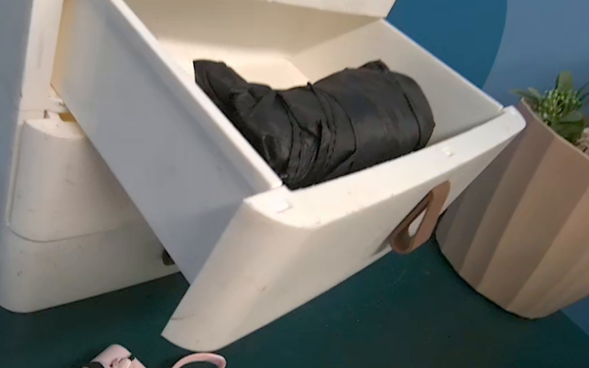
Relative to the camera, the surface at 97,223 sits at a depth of 10.9 in.
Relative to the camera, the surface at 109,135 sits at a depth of 8.1 in.
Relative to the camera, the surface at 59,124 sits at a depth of 8.8 in.
